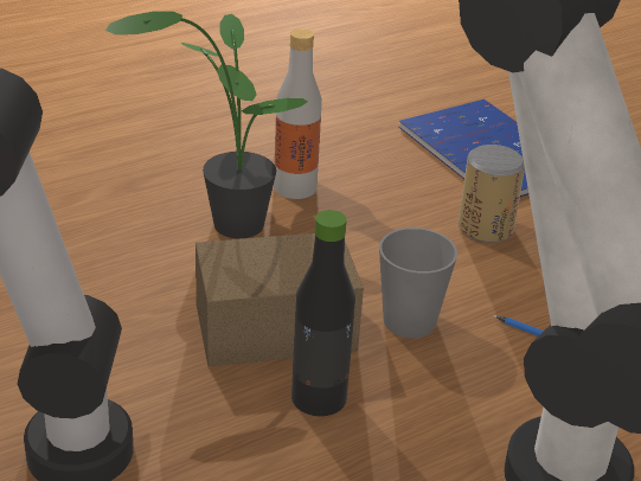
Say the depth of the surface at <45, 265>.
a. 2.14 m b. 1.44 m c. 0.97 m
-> c
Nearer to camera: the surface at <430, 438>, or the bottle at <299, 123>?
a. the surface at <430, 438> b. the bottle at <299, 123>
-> a
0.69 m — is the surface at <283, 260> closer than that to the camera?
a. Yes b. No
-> b
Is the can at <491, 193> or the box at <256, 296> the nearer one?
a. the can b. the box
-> b
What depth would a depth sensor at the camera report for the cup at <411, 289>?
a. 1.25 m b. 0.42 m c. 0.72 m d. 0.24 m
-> a
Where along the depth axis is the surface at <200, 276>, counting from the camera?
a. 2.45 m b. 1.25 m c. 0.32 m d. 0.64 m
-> b
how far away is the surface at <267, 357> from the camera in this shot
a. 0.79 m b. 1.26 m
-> b
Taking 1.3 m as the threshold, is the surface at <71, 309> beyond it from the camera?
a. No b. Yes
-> a
